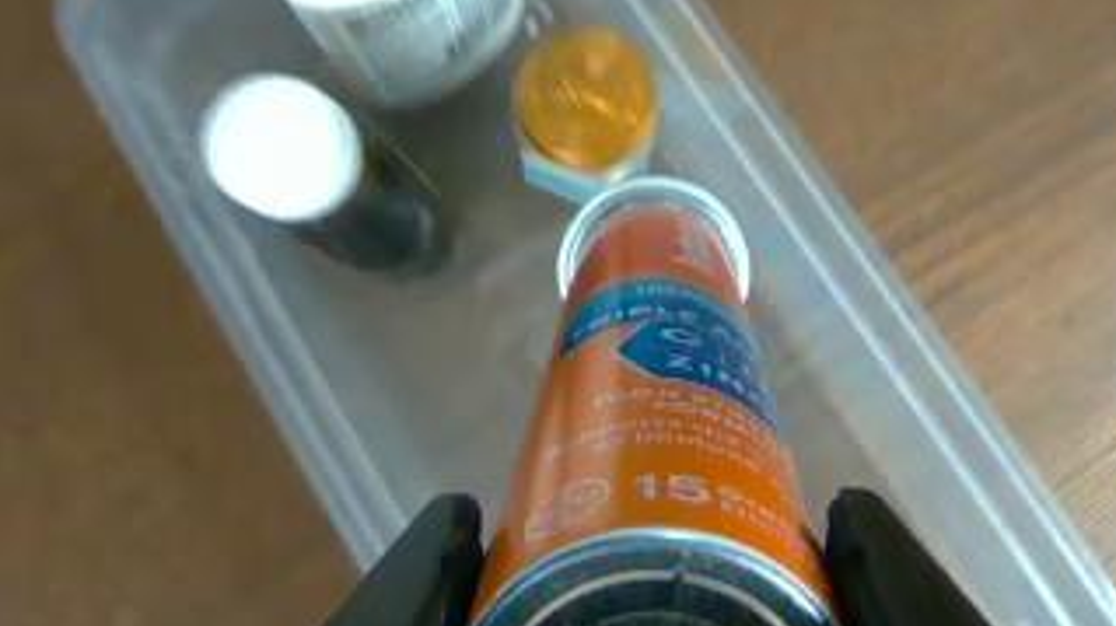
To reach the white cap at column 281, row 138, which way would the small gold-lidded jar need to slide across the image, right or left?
left

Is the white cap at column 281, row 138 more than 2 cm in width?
Yes

